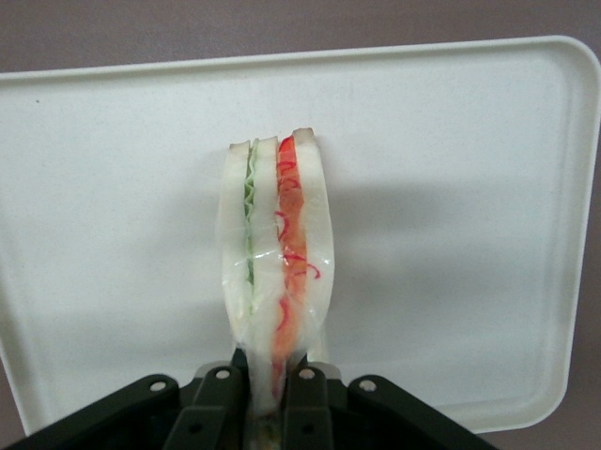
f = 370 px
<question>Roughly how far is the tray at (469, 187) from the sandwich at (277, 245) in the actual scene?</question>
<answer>about 15.1 cm</answer>
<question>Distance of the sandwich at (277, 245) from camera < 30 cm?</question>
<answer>yes</answer>
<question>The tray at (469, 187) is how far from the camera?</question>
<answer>about 23.2 cm</answer>
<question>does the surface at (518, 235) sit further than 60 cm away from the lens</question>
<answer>no</answer>
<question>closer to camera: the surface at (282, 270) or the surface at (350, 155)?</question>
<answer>the surface at (282, 270)</answer>
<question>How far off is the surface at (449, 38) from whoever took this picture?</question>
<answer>about 21.1 cm</answer>
